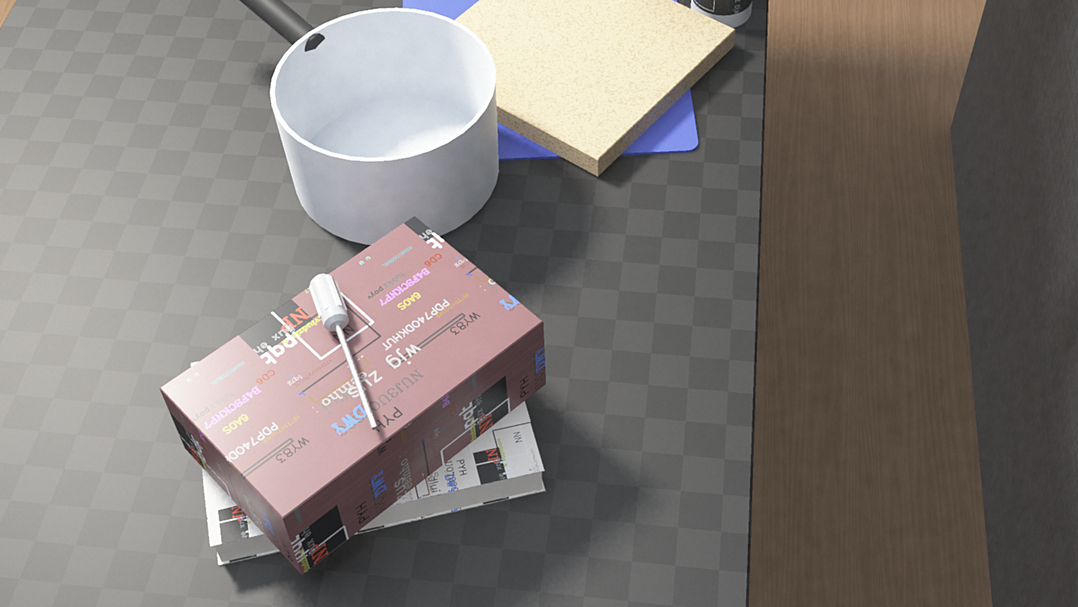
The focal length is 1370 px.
**Question:** From the camera, how far is the box at 593,68 in inches? Roughly is fine.
**Answer:** 45

**Question:** how far is it the screwdriver at 336,322 to the box at 593,68
In inches, please. Roughly is fine.
**Answer:** 15

**Question:** Distance from camera: which is greater, the screwdriver at 336,322 or the pot at 385,112?
**Answer:** pot

**Question:** Quick one: depth of the point at 547,2 in inches? Roughly is fine.
**Answer:** 47

**Question:** Straight-line distance, the pot at 385,112 to the point at 688,572 in inches? Roughly is fine.
**Answer:** 19

**Question:** depth of the point at 585,149
In inches, please. Roughly is fine.
**Answer:** 43

